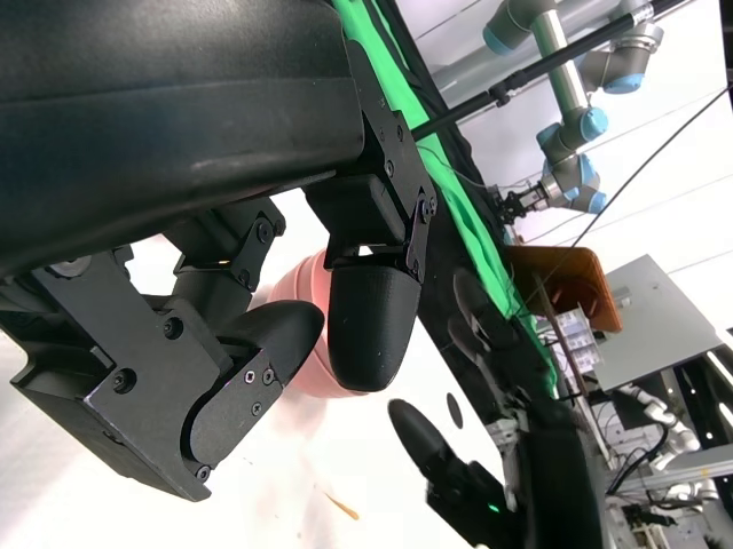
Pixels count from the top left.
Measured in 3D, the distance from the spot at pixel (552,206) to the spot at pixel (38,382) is 146 cm.
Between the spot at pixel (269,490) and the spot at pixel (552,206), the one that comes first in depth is the spot at pixel (269,490).
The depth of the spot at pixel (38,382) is 8 cm.
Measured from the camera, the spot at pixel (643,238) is 202 cm away.
